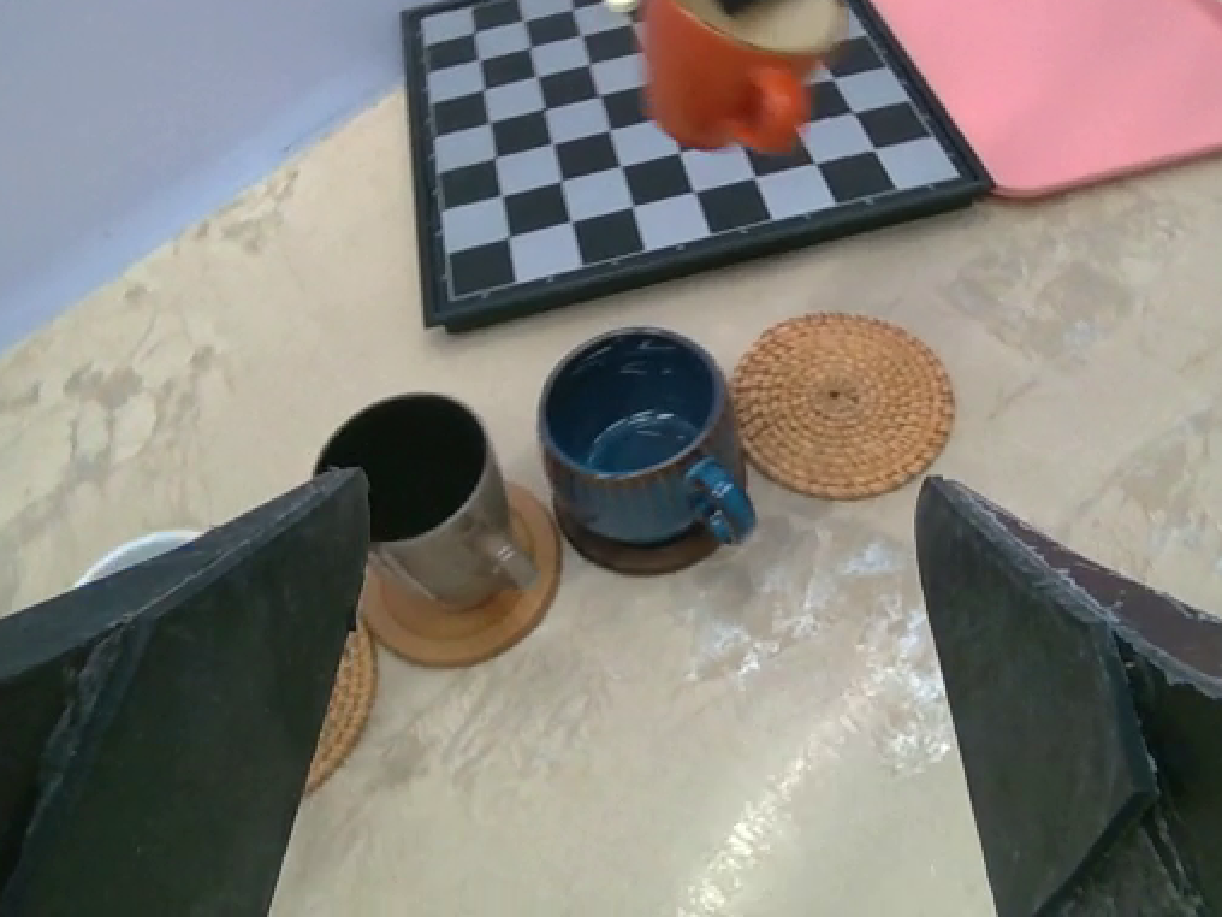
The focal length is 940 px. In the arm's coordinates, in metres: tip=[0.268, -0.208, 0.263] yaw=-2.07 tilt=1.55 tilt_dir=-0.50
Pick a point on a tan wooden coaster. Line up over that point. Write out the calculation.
Tan wooden coaster: at (845, 398)
Spot straight below the gripper: (743, 860)
Offset right in the image ≈ 0.059 m
Offset up in the image ≈ 0.196 m
Image right, in the arm's axes = (cos(yaw), sin(yaw)) = (cos(-2.07), sin(-2.07)) = (-0.479, -0.878)
Image up, in the arm's axes = (-sin(yaw), cos(yaw)) = (0.878, -0.479)
Move = offset right · image right + offset up · image up = 0.059 · (-0.479, -0.878) + 0.196 · (0.878, -0.479) = (0.144, -0.146) m
New position = tip + move = (0.268, -0.208) + (0.144, -0.146) = (0.412, -0.354) m
Distance to move = √(0.144² + (-0.146)²) = 0.205 m
Lined up before moving (within 0.02 m)? 0.205 ≥ 0.02, so no
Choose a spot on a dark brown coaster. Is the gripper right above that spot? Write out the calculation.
Dark brown coaster: at (693, 545)
Spot straight below the gripper: (743, 860)
Offset right in the image ≈ -0.015 m
Offset up in the image ≈ 0.123 m
Image right, in the arm's axes = (cos(yaw), sin(yaw)) = (cos(-2.07), sin(-2.07)) = (-0.479, -0.878)
Image up, in the arm's axes = (-sin(yaw), cos(yaw)) = (0.878, -0.479)
Move = offset right · image right + offset up · image up = -0.015 · (-0.479, -0.878) + 0.123 · (0.878, -0.479) = (0.115, -0.046) m
New position = tip + move = (0.268, -0.208) + (0.115, -0.046) = (0.383, -0.254) m
Distance to move = √(0.115² + (-0.046)²) = 0.124 m
Lined up (within 0.02 m)? 0.124 ≥ 0.02, so no
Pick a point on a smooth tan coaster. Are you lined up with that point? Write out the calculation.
Smooth tan coaster: at (426, 634)
Spot straight below the gripper: (743, 860)
Offset right in the image ≈ -0.129 m
Offset up in the image ≈ 0.088 m
Image right, in the arm's axes = (cos(yaw), sin(yaw)) = (cos(-2.07), sin(-2.07)) = (-0.479, -0.878)
Image up, in the arm's axes = (-sin(yaw), cos(yaw)) = (0.878, -0.479)
Move = offset right · image right + offset up · image up = -0.129 · (-0.479, -0.878) + 0.088 · (0.878, -0.479) = (0.139, 0.071) m
New position = tip + move = (0.268, -0.208) + (0.139, 0.071) = (0.407, -0.137) m
Distance to move = √(0.139² + 0.071²) = 0.156 m
Lined up (within 0.02 m)? 0.156 ≥ 0.02, so no
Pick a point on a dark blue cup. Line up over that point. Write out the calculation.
Dark blue cup: at (636, 417)
Spot straight below the gripper: (743, 860)
Offset right in the image ≈ -0.039 m
Offset up in the image ≈ 0.183 m
Image right, in the arm's axes = (cos(yaw), sin(yaw)) = (cos(-2.07), sin(-2.07)) = (-0.479, -0.878)
Image up, in the arm's axes = (-sin(yaw), cos(yaw)) = (0.878, -0.479)
Move = offset right · image right + offset up · image up = -0.039 · (-0.479, -0.878) + 0.183 · (0.878, -0.479) = (0.179, -0.053) m
New position = tip + move = (0.268, -0.208) + (0.179, -0.053) = (0.447, -0.261) m
Distance to move = √(0.179² + (-0.053)²) = 0.187 m
Lined up before moving (within 0.02 m)? 0.187 ≥ 0.02, so no
